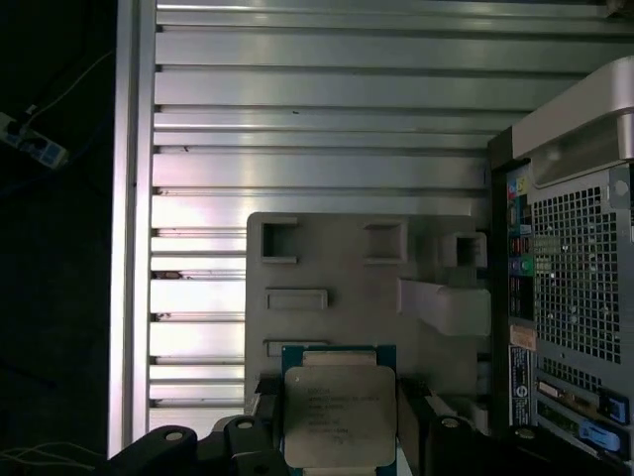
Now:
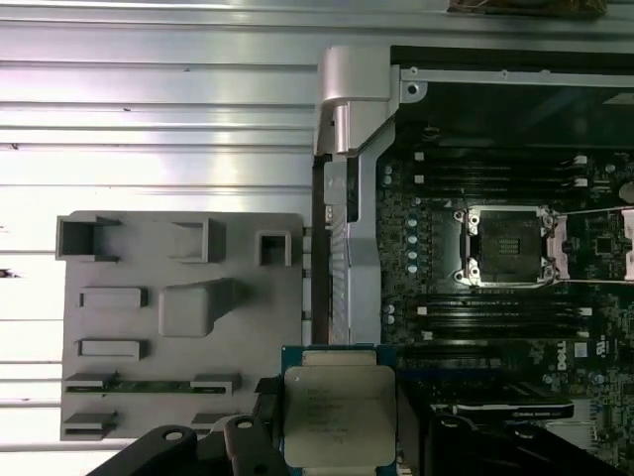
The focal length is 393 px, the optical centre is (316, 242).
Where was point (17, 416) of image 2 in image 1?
[198, 416]
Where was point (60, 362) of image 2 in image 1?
[239, 363]
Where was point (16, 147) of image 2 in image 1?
[187, 149]
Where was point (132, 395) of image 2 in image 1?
hidden
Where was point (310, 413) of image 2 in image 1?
moved
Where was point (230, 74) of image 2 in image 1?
[400, 78]
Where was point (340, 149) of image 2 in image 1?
[627, 155]
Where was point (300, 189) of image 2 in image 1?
[471, 192]
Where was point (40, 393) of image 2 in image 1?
[219, 393]
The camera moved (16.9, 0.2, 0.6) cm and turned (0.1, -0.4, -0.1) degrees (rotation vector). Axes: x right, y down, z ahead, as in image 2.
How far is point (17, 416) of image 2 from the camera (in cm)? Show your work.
Match in image 1: (198, 416)
Lens distortion: small
Corrected for the turn = (198, 416) rotated by (-0.1, 0.4, 0.1) degrees = (201, 416)
Disparity in x = 201 - 17 = 184 px
Pixels from centre = 201 - 316 = -115 px
Depth = (focal length × move right - pixels from centre × move ahead) / disparity = (393 × 16.9 - (-115) × 0.6) / 184 = (6641.7 - (-69)) / 184 = 6710.7 / 184 = 36.5 cm
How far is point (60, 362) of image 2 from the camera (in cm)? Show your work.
Match in image 1: (239, 363)
Lens distortion: small
Corrected for the turn = (239, 363) rotated by (-0.1, 0.4, 0.1) degrees = (242, 363)
Disparity in x = 242 - 60 = 182 px
Pixels from centre = 242 - 316 = -74 px
Depth = (focal length × move right - pixels from centre × move ahead) / disparity = (393 × 16.9 - (-74) × 0.6) / 182 = (6641.7 - (-44.4)) / 182 = 6686.1 / 182 = 36.7 cm
